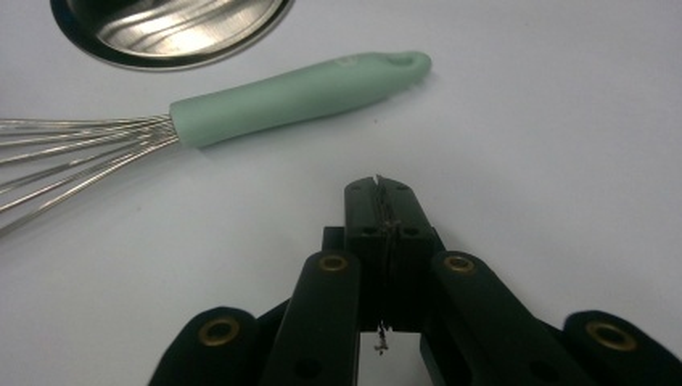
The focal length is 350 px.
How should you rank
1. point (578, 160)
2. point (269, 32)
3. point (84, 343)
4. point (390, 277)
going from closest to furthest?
1. point (390, 277)
2. point (84, 343)
3. point (578, 160)
4. point (269, 32)

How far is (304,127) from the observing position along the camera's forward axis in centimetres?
17.7

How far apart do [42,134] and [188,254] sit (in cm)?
10.2

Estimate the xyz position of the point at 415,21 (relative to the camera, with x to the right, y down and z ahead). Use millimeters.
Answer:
(44, -100, 203)

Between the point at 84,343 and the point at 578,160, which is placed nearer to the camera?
the point at 84,343

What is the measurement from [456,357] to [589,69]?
0.20 metres

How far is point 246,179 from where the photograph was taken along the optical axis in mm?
167

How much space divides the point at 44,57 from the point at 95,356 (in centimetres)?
16.3

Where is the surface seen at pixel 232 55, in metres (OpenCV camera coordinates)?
(-0.059, -0.075, 0.191)

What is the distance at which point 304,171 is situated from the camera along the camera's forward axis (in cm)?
16.9

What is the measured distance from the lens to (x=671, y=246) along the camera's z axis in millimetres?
158

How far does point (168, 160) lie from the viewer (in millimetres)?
170

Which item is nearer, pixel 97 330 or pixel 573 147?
pixel 97 330

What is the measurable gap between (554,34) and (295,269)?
0.645ft

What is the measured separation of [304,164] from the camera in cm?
17.0

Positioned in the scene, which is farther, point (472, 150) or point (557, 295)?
point (472, 150)

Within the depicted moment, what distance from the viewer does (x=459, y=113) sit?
181 millimetres

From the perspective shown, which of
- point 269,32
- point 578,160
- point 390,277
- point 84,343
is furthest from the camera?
point 269,32

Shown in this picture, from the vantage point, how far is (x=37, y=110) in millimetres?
179

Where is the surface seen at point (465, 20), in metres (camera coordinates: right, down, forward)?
(0.074, -0.101, 0.204)

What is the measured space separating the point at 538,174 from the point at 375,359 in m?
0.12

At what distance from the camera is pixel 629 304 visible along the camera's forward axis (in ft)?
0.49

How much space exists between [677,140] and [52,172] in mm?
311
